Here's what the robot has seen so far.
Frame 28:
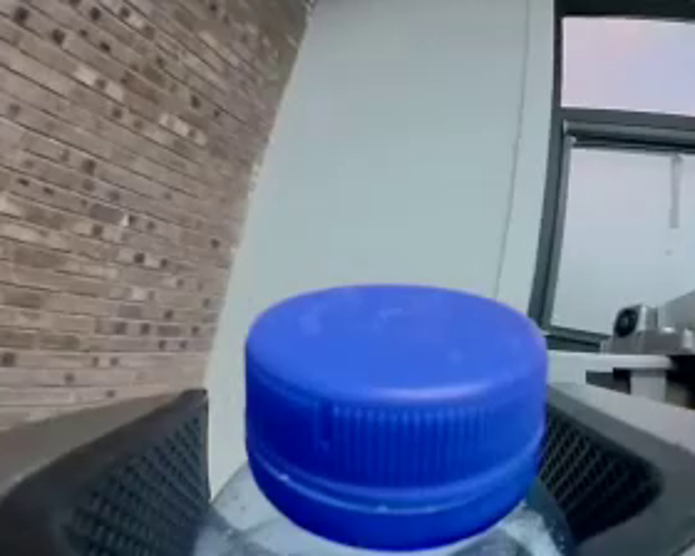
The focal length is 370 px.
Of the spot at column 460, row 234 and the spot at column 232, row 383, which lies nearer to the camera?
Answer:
The spot at column 460, row 234
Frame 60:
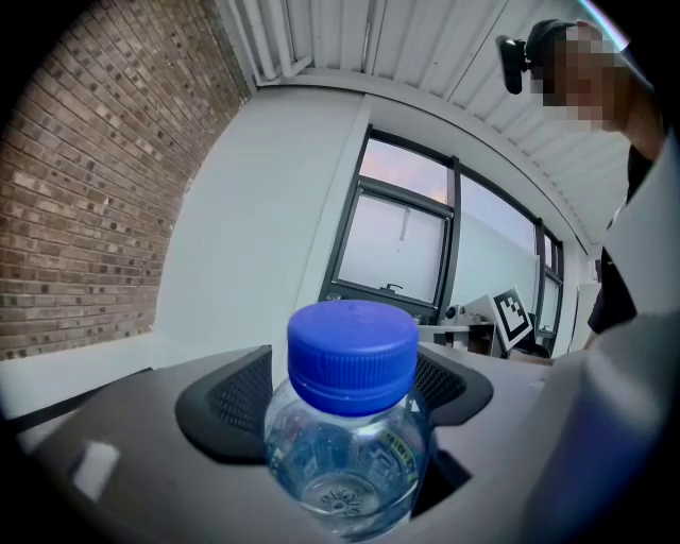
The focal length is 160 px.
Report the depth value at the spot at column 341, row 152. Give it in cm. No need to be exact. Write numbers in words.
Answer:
Ninety-two centimetres
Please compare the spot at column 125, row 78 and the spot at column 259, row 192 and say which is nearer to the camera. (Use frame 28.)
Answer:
The spot at column 125, row 78
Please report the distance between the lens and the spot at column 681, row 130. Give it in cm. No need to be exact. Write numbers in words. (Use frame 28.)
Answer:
One hundred three centimetres
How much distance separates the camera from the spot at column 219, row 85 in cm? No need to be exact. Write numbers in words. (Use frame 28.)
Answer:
One hundred twenty-six centimetres
